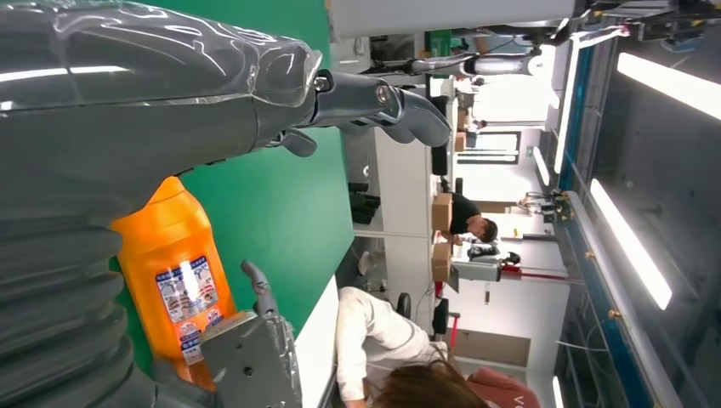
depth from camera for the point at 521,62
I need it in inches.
About 55 in
